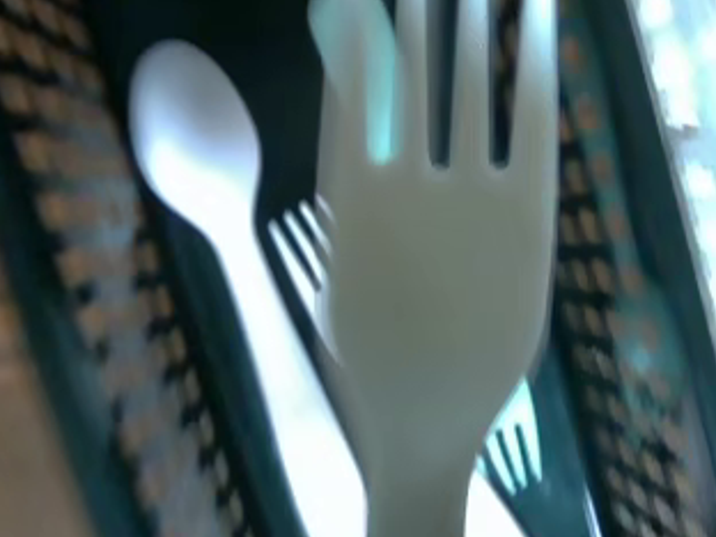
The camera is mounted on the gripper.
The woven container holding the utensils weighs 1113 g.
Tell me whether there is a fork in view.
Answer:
Yes, there is.
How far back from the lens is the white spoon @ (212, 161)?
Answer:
20.7 centimeters.
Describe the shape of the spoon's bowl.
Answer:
The spoon's bowl is oval.
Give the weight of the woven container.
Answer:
The woven container weighs 1113 g.
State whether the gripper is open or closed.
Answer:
Can't tell, no jaws clearly visible.
